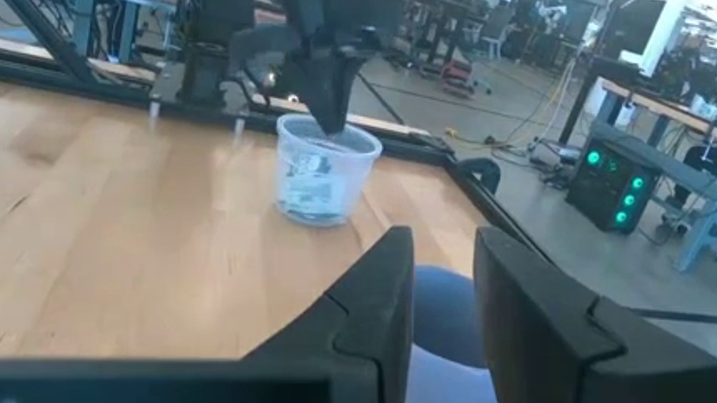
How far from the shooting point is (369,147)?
54.2 centimetres

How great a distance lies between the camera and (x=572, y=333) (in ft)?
0.209

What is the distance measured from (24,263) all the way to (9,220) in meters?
0.059

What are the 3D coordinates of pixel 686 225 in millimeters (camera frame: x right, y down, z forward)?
(2145, 159, 3393)

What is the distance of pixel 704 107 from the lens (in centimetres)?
309.3

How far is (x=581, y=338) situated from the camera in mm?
62

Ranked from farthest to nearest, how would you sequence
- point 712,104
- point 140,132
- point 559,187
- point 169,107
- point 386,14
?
point 559,187 → point 712,104 → point 169,107 → point 140,132 → point 386,14

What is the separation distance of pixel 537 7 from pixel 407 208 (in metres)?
4.746

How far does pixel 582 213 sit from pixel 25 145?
11.234ft

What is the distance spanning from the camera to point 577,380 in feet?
0.200

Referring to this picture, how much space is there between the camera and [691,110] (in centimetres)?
297.0

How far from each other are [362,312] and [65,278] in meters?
0.357

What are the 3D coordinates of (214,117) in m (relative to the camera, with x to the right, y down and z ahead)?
(-0.183, -0.108, 0.693)

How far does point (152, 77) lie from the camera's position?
0.762 m

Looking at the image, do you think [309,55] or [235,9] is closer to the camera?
[309,55]

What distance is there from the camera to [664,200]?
3.488 m

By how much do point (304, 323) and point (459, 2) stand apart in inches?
206.69

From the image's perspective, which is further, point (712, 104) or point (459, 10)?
point (459, 10)

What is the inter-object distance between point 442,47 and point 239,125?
4586 mm

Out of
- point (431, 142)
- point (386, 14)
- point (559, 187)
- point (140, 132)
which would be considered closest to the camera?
point (386, 14)

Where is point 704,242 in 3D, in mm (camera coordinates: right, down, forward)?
(2062, 244, 3085)

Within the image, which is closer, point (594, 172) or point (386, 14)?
point (386, 14)

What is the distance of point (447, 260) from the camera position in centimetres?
53.9
